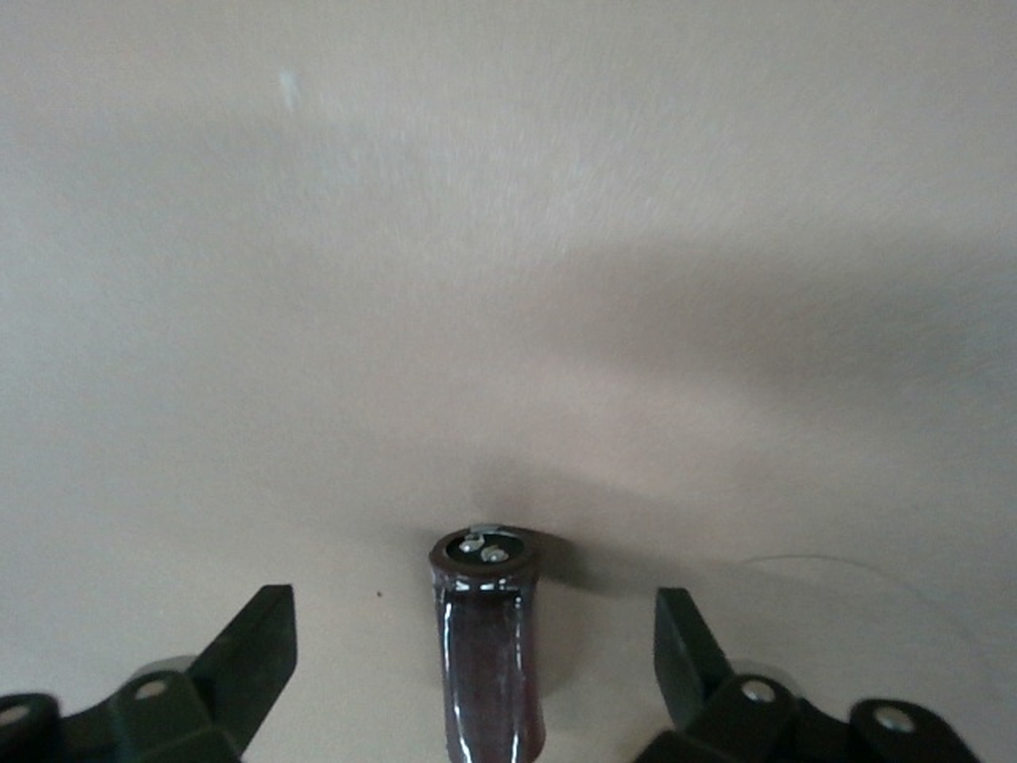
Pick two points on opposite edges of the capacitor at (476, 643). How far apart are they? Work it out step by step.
Real size ~ 2.5 cm
Endpoints: (441, 645), (535, 642)
Apparent size = sqrt((535 - 441)**2 + (645 - 642)**2) = 94 px
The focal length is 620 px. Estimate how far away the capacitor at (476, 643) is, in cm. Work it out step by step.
Distance = focal length * real size / apparent size = 620 * 2.5 / 94 = 16.5 cm
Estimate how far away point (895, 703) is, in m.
0.097
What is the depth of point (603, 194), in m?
0.151
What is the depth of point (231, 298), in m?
0.189
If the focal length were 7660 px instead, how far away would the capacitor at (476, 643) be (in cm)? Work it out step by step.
Distance = focal length * real size / apparent size = 7660 * 2.5 / 94 = 203.7 cm
